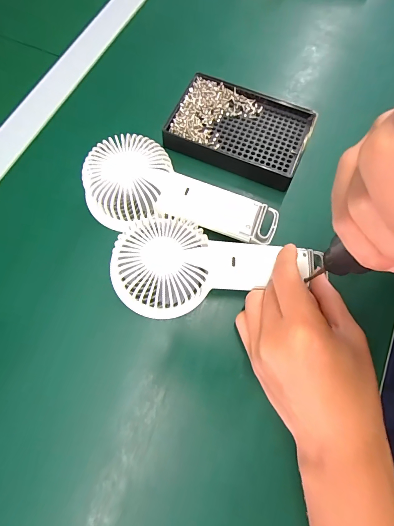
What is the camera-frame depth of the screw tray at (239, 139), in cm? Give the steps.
Edges: (175, 107), (302, 155)
True size parallel to the image plane ≈ 14.1 cm
Size in the image = sqrt((302 - 175)^2 + (155 - 107)^2) = 136 px
Focal length ≈ 300 px
Distance from the camera = focal length * true size / size in the image = 300 * 14.1 / 136 = 31.1 cm
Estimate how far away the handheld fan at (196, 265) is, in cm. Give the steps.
Edges: (118, 236), (303, 280)
True size parallel to the image plane ≈ 15.8 cm
Size in the image = sqrt((303 - 118)^2 + (280 - 236)^2) = 190 px
Distance from the camera = focal length * true size / size in the image = 300 * 15.8 / 190 = 24.9 cm
